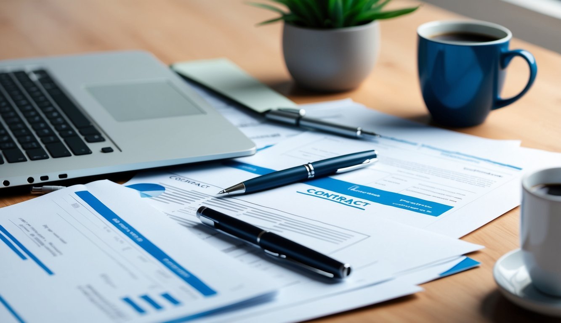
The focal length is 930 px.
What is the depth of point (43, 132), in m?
0.787
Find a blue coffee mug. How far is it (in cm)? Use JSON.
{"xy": [466, 70], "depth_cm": 82.7}
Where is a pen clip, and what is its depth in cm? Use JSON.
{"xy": [298, 263], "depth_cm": 65.5}
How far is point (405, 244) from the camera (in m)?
0.669
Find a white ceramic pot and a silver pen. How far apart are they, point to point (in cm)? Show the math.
White ceramic pot: at (331, 55), depth ≈ 91.8 cm
Silver pen: at (316, 123), depth ≈ 85.6 cm
Gap across the image ≈ 7.2 cm
Depth gap = 91.8 - 85.6 = 6.2 cm
Total distance = √(gap across the image² + depth gap²) = √(7.2² + 6.2²) = 9.5 cm
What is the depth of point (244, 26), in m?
1.182
